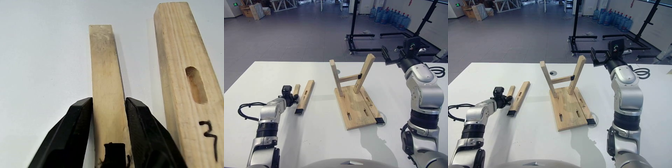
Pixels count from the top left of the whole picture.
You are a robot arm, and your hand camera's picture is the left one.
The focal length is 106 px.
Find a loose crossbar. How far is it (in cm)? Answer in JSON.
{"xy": [105, 67], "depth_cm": 10.3}
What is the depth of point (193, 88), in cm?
9.0
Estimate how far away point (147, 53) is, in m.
0.124
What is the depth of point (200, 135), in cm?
7.2
